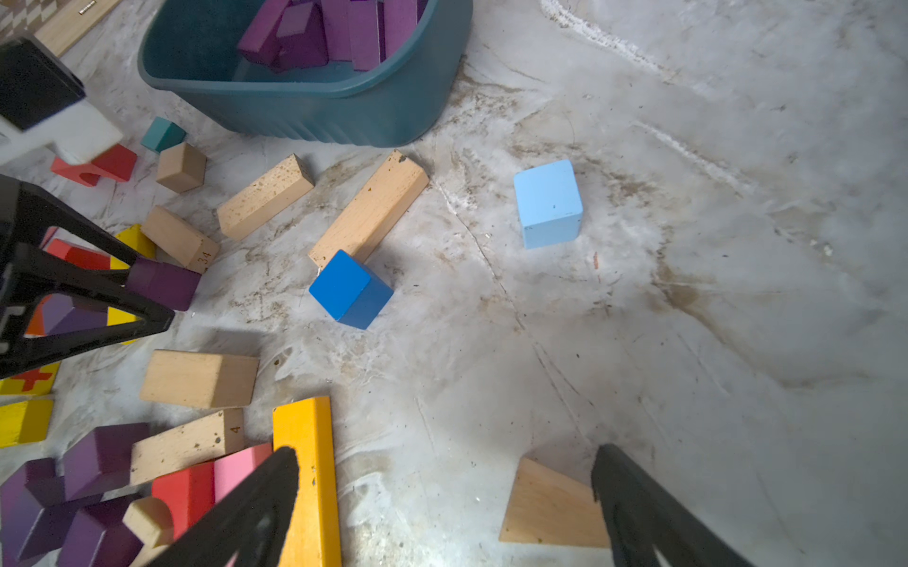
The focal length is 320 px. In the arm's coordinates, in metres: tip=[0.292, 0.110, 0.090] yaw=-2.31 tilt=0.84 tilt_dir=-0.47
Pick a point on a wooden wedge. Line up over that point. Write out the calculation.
Wooden wedge: pixel (549, 505)
Where the gripper would land: (490, 437)
Error right in the picture ~ 0.027 m
Error up in the picture ~ -0.019 m
Picture right, in the arm's axes = (cos(yaw), sin(yaw)) = (cos(-2.31), sin(-2.31)) = (-0.674, -0.739)
Picture up, in the arm's axes = (-sin(yaw), cos(yaw)) = (0.739, -0.674)
Move = error right * picture right + error up * picture up = 0.027 * (-0.674, -0.739) + (-0.019) * (0.739, -0.674) = (-0.032, -0.007) m
Goal = tip + move = (0.292, 0.110) + (-0.032, -0.007) = (0.260, 0.103) m
Length of the move = sqrt((-0.032)**2 + (-0.007)**2) = 0.033 m
Lined up before moving (within 0.02 m)? 0.033 >= 0.02, so no
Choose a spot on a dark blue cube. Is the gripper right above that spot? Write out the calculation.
Dark blue cube: pixel (351, 290)
Where the gripper would land: (490, 437)
Error right in the picture ~ -0.069 m
Error up in the picture ~ 0.070 m
Picture right, in the arm's axes = (cos(yaw), sin(yaw)) = (cos(-2.31), sin(-2.31)) = (-0.674, -0.739)
Picture up, in the arm's axes = (-sin(yaw), cos(yaw)) = (0.739, -0.674)
Move = error right * picture right + error up * picture up = -0.069 * (-0.674, -0.739) + 0.070 * (0.739, -0.674) = (0.098, 0.004) m
Goal = tip + move = (0.292, 0.110) + (0.098, 0.004) = (0.390, 0.114) m
Length of the move = sqrt(0.098**2 + 0.004**2) = 0.098 m
Lined up (within 0.02 m)? 0.098 >= 0.02, so no
